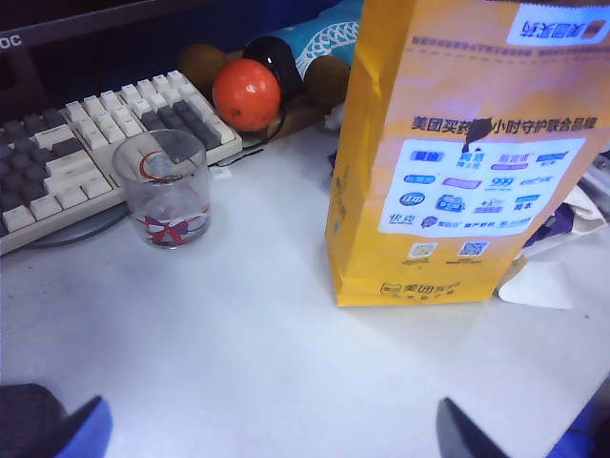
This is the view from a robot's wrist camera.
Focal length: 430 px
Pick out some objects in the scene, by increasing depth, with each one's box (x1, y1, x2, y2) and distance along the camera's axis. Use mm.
1. yellow paper bag: [326, 0, 610, 305]; 242 mm
2. black monitor: [0, 0, 210, 122]; 327 mm
3. white and gray keyboard: [0, 71, 242, 255]; 420 mm
4. clear drinking glass: [112, 130, 210, 249]; 438 mm
5. orange fruit: [213, 59, 280, 132]; 476 mm
6. brown kiwi fruit: [304, 55, 350, 108]; 526 mm
7. brown kiwi fruit: [178, 44, 228, 100]; 534 mm
8. black computer mouse: [243, 36, 304, 99]; 540 mm
9. white tissue: [325, 103, 344, 131]; 568 mm

